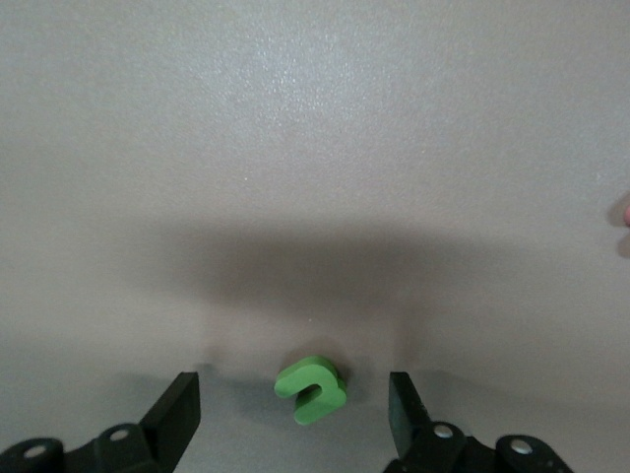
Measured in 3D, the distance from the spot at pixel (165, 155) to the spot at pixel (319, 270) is 7.3 centimeters.
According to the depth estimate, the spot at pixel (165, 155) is 14.3 centimeters from the camera.
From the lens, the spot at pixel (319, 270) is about 15.1 centimeters away.
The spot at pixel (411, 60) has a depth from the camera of 13.6 centimeters.
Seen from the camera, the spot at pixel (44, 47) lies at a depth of 13.6 centimeters.
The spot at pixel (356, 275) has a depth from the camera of 15.1 centimeters.
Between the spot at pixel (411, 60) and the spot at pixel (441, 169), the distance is 4.1 centimeters.
